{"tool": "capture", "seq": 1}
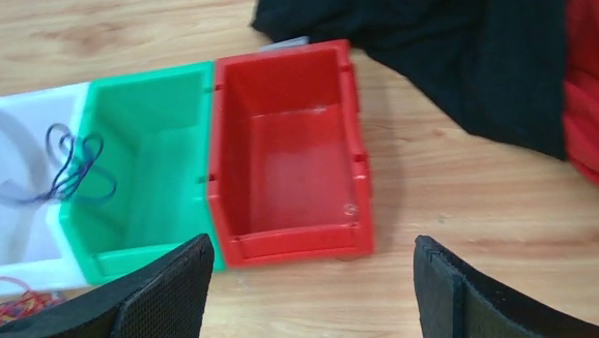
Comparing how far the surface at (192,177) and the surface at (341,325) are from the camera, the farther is the surface at (192,177).
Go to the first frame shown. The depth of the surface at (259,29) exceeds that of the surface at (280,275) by 11.6 cm.
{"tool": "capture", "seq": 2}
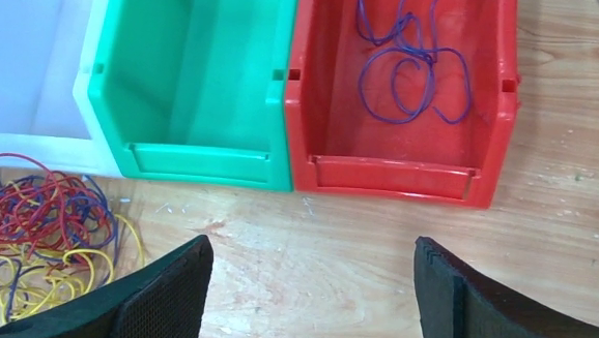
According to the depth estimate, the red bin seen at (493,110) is 23.1 cm from the camera.
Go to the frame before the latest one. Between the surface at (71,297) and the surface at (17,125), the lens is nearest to the surface at (71,297).
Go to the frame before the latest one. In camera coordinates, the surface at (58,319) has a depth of 8.0 cm.
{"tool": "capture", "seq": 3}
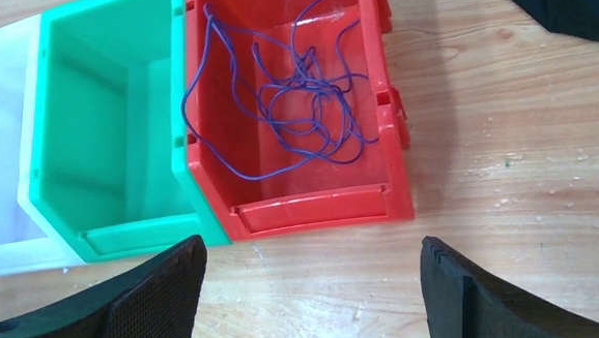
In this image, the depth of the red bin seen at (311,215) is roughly 27.1 cm.
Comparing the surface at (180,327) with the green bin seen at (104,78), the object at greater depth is the green bin seen at (104,78).
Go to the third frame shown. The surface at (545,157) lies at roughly 26.3 cm from the camera.
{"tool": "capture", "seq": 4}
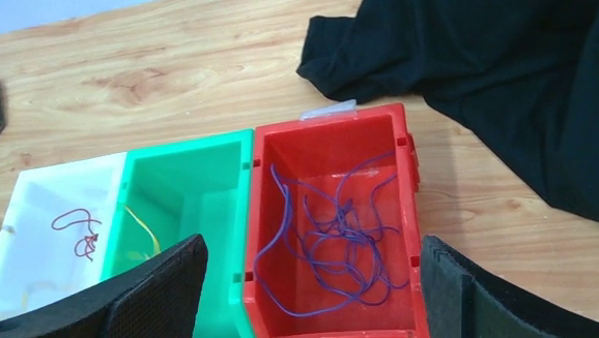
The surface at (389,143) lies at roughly 36.2 cm from the camera.
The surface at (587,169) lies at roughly 28.8 cm from the camera.
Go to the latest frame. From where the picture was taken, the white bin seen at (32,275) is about 41.8 cm away.
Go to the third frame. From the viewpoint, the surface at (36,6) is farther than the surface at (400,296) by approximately 19.9 cm.
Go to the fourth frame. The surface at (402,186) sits 29.8 cm from the camera.
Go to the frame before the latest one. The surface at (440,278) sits 11.7 cm from the camera.
